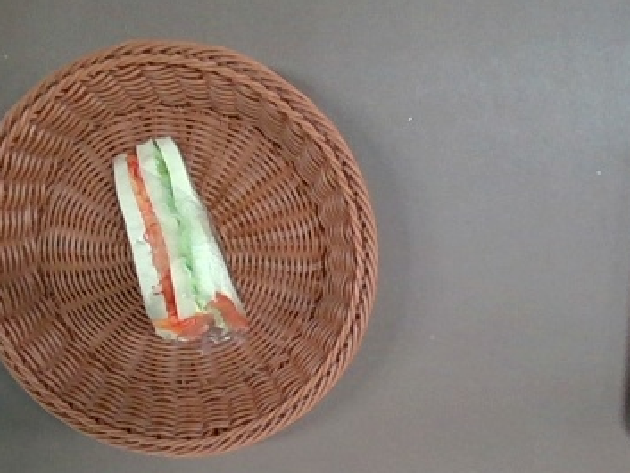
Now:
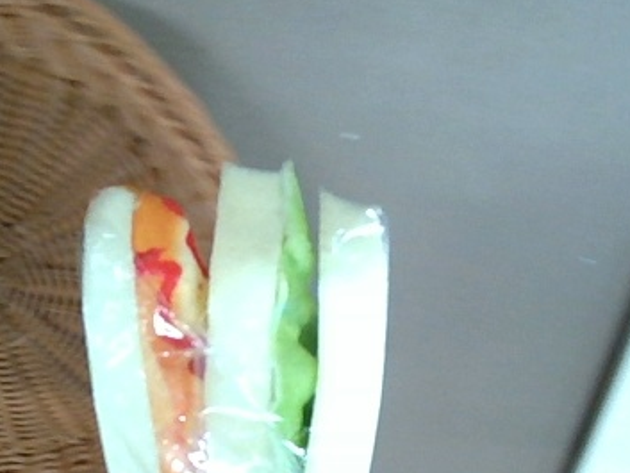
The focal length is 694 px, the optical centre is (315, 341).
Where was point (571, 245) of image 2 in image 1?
[585, 163]
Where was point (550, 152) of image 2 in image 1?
[551, 101]
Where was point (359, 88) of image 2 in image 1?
[412, 86]
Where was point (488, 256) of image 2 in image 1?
[526, 182]
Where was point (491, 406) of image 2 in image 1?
[559, 298]
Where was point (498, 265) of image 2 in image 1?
[535, 187]
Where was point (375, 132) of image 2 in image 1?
[429, 112]
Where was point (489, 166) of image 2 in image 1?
[511, 119]
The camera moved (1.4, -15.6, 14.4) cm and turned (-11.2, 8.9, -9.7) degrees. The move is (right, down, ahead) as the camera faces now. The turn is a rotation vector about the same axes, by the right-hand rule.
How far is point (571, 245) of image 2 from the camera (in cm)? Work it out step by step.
In image 1: (585, 163)
Lens distortion: small
Without the rotation = (585, 163) rotated by (11.2, -8.9, 9.7) degrees = (518, 64)
Disparity in y = 64 - 245 = -181 px
Pixels from centre = 64 - 341 = -277 px
Depth = (focal length · move down - pixels from centre · move ahead) / disparity = (694 · (-15.6) - (-277) · 14.4) / (-181) = (-10826.4 - (-3988.8)) / (-181) = -6837.6 / (-181) = 37.8 cm
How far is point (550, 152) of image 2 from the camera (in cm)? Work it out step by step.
In image 1: (551, 101)
Lens distortion: small
Without the rotation = (551, 101) rotated by (11.2, -8.9, 9.7) degrees = (500, -10)
Disparity in y = -10 - 152 = -162 px
Pixels from centre = -10 - 341 = -351 px
Depth = (focal length · move down - pixels from centre · move ahead) / disparity = (694 · (-15.6) - (-351) · 14.4) / (-162) = (-10826.4 - (-5054.4)) / (-162) = -5772 / (-162) = 35.6 cm
